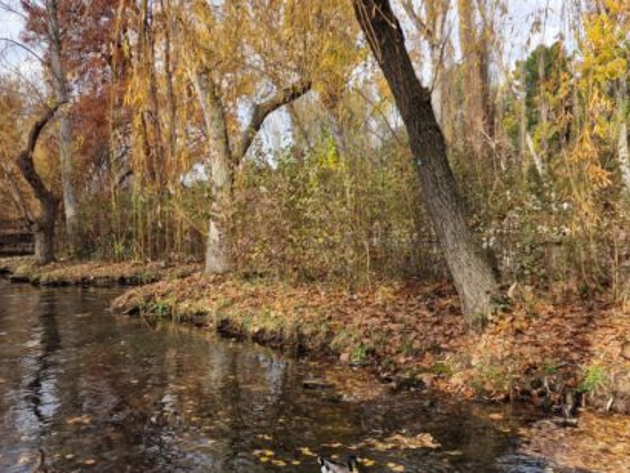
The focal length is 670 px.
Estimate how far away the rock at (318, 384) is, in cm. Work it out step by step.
Edges: (301, 384), (330, 385)
True size ≈ 34.0 cm
Size in pixels = sqrt((330 - 301)^2 + (385 - 384)^2) = 29 px
Depth = focal length * true size / size in pixels = 670 * 34.0 / 29 = 785.5 cm
